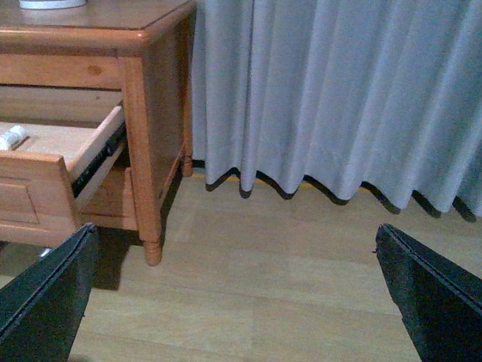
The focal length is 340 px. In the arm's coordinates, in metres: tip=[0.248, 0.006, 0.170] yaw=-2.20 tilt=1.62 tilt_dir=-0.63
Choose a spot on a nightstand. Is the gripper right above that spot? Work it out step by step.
Nightstand: at (139, 35)
Spot straight below the gripper: below the picture
Gap right in the picture ≈ -0.101 m
Gap up in the picture ≈ 0.419 m
Picture right, in the arm's axes = (cos(yaw), sin(yaw)) = (cos(-2.20), sin(-2.20)) = (-0.589, -0.808)
Picture up, in the arm's axes = (-sin(yaw), cos(yaw)) = (0.808, -0.589)
Move = gap right × picture right + gap up × picture up = -0.101 × (-0.589, -0.808) + 0.419 × (0.808, -0.589) = (0.398, -0.165) m
Target = tip + move = (0.248, 0.006) + (0.398, -0.165) = (0.646, -0.159) m
Distance to move = √(0.398² + (-0.165)²) = 0.431 m
Lined up (within 0.02 m)? 0.431 ≥ 0.02, so no
